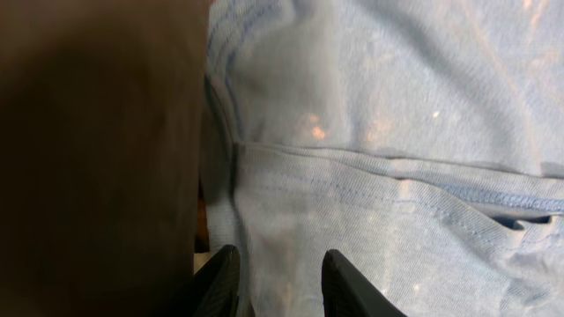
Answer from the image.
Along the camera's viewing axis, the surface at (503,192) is 12.4 cm out.
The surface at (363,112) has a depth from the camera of 11.5 cm.
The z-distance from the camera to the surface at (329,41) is 11.0 cm.
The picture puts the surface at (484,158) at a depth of 12.1 cm.
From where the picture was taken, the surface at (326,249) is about 12.5 cm away.
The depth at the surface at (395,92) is 11.4 cm.
